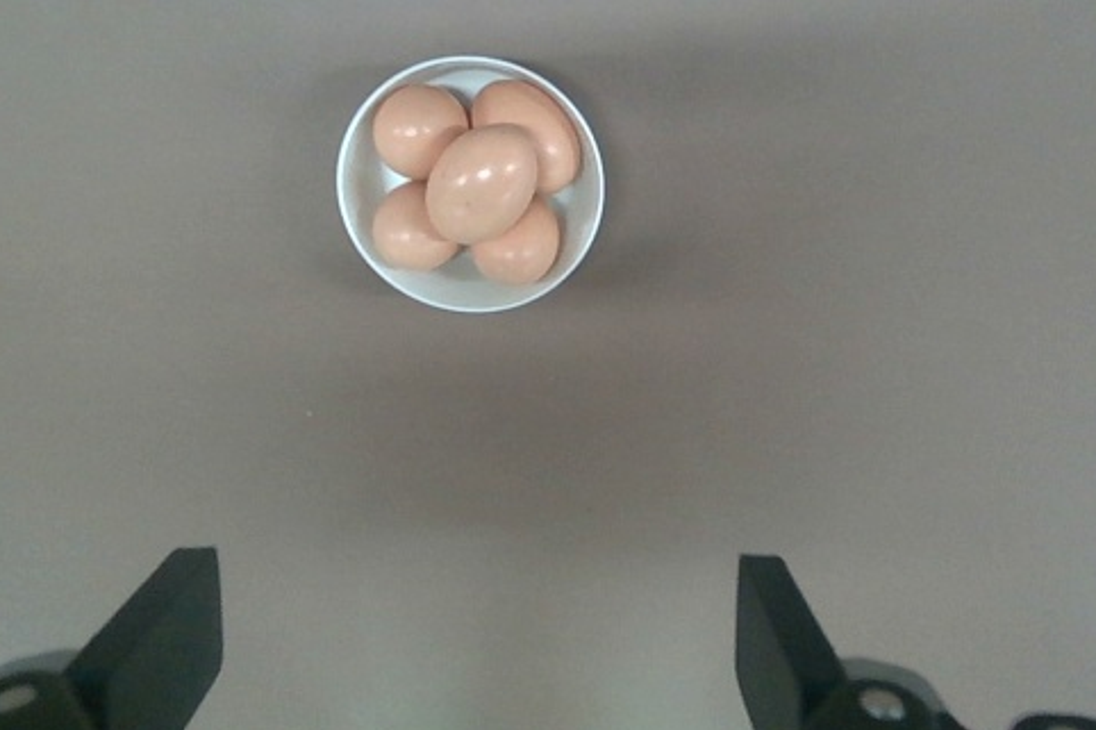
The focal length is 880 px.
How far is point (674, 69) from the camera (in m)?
0.420
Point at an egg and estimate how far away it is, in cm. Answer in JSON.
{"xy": [485, 173], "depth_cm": 36.6}
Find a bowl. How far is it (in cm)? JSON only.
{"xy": [455, 287], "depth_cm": 41.9}
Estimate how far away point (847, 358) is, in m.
0.473
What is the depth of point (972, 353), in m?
0.471
